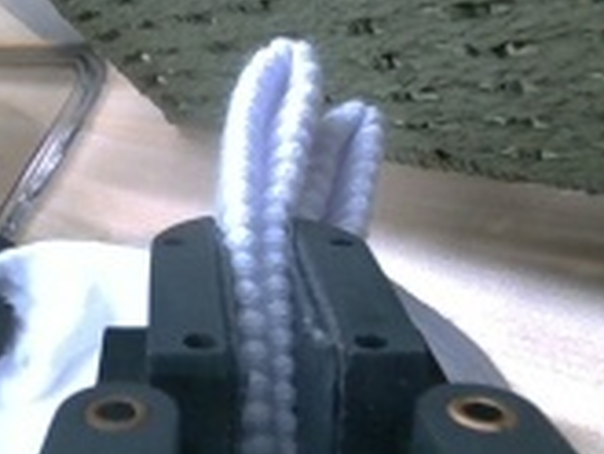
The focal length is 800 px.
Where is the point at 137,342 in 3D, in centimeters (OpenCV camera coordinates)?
(-1.8, 1.3, 8.7)

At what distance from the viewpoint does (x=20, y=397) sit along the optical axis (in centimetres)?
21.4

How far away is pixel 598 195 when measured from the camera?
187 mm

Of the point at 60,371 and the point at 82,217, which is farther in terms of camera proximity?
the point at 82,217

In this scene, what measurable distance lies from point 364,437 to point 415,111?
0.409ft

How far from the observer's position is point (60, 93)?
13.51 inches

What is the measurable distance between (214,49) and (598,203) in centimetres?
10.4

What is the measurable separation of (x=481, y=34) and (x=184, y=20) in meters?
0.089

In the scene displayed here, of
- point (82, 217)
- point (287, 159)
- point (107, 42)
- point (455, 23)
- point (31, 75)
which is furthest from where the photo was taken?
point (31, 75)

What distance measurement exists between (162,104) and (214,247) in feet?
0.609

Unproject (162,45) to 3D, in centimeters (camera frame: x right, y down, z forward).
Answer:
(-4.2, -5.4, 23.3)

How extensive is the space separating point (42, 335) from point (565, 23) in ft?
0.510

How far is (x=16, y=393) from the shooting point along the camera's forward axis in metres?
0.215

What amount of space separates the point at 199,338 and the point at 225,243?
2.5 centimetres

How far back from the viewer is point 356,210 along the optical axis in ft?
0.419

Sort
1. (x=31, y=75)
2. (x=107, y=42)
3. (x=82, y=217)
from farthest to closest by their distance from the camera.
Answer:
1. (x=31, y=75)
2. (x=82, y=217)
3. (x=107, y=42)

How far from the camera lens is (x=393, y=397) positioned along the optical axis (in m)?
0.078

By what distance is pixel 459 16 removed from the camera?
0.512ft

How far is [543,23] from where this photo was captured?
148mm

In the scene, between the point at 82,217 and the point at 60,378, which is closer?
the point at 60,378

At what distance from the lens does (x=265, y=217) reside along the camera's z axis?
10.4 cm

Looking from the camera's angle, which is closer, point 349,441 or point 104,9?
point 349,441

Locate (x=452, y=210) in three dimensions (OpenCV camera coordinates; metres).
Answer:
(0.036, -0.004, 0.206)
